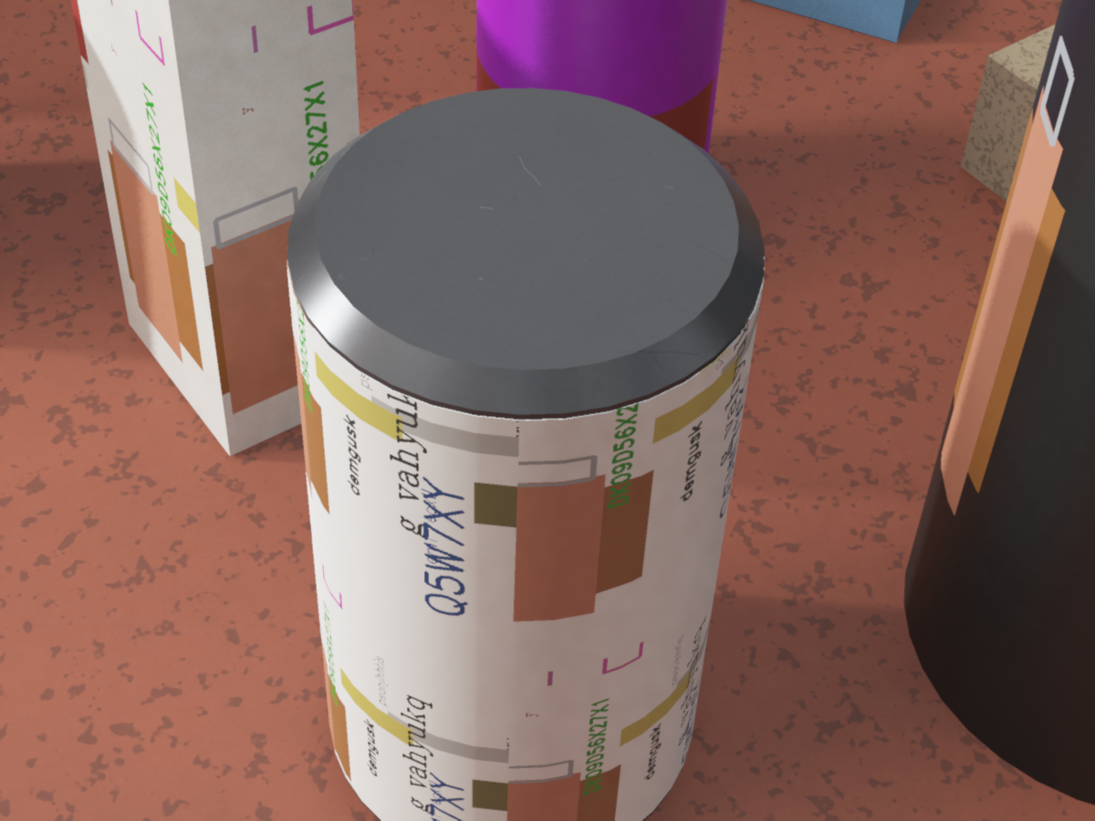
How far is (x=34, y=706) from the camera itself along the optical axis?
34.8cm

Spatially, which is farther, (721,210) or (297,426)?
(297,426)

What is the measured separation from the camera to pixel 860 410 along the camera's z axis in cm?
40.5

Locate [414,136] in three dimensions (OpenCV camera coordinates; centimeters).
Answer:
(-1.9, -3.9, 27.1)

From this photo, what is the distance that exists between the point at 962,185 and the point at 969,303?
0.041 m

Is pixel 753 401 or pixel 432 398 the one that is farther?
pixel 753 401

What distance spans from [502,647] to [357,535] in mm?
27

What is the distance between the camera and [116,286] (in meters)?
0.424

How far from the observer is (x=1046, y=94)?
0.917ft

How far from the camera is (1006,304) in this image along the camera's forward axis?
11.79 inches

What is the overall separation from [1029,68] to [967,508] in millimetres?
147

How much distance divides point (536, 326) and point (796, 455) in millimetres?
161

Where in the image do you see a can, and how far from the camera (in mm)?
[519,448], 245 mm

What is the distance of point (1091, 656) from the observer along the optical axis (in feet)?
1.033

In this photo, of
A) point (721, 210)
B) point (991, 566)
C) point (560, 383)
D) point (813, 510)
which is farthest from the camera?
point (813, 510)

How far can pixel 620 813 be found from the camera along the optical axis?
0.321 m

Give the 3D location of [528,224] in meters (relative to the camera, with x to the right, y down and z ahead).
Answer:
(-0.003, -0.025, 0.259)

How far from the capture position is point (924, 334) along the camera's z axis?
1.384 ft
